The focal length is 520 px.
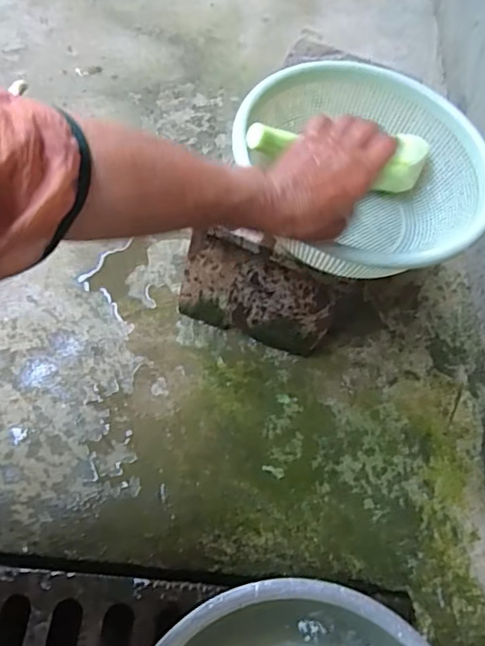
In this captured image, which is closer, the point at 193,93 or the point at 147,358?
the point at 147,358

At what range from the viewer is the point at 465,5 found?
1068mm

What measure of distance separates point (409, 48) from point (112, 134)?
1.078 metres

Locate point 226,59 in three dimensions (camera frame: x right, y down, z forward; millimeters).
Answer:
(-35, -551, 1103)

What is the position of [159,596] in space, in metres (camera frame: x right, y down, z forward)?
(-0.087, 0.285, 0.536)

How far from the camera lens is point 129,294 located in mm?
748

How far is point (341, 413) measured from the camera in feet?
2.219

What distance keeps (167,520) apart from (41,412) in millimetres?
205

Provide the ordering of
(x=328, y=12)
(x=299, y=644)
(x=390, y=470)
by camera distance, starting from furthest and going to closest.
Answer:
1. (x=328, y=12)
2. (x=390, y=470)
3. (x=299, y=644)

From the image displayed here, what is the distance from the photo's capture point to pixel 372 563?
0.578m

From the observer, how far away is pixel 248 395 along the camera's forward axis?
0.678 metres

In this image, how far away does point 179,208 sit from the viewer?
1.145 feet

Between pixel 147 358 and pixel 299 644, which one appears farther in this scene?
pixel 147 358

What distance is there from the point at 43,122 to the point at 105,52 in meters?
0.900

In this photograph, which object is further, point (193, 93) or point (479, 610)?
point (193, 93)

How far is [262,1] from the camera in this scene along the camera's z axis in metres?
1.231

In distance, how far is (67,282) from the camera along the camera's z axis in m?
0.745

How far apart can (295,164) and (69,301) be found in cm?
43.2

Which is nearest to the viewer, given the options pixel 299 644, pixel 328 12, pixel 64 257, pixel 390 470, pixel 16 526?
pixel 299 644

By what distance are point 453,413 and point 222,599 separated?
0.394 metres

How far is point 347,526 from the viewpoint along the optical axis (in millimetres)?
589

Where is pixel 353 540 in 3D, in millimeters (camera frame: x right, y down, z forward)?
(126, 246, 584)

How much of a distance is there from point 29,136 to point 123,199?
6.7cm
